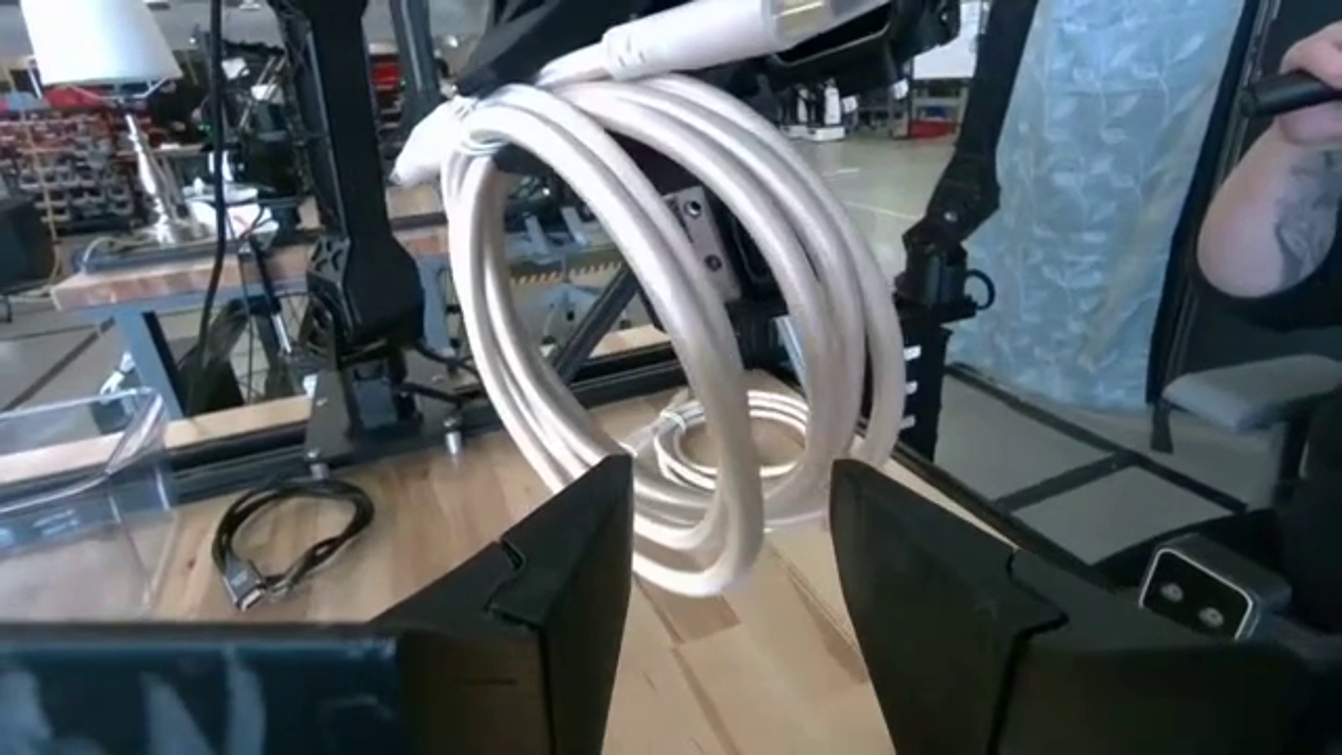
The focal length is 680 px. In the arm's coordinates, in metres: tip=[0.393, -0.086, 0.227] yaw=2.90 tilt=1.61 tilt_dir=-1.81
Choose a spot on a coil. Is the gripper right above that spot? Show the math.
Coil: pixel (693, 338)
Going straight down, the gripper lands: below the picture
Offset right in the picture ~ -0.006 m
Offset up in the picture ~ 0.023 m
Picture right, in the arm's axes = (cos(yaw), sin(yaw)) = (cos(2.90), sin(2.90)) = (-0.971, 0.239)
Picture up, in the arm's axes = (-sin(yaw), cos(yaw)) = (-0.239, -0.971)
Move = offset right * picture right + offset up * picture up = -0.006 * (-0.971, 0.239) + 0.023 * (-0.239, -0.971) = (0.000, -0.024) m
Target = tip + move = (0.393, -0.086) + (0.000, -0.024) = (0.393, -0.110) m
Distance to move = sqrt(0.000**2 + (-0.024)**2) = 0.024 m
Lined up (within 0.02 m)? 0.024 >= 0.02, so no
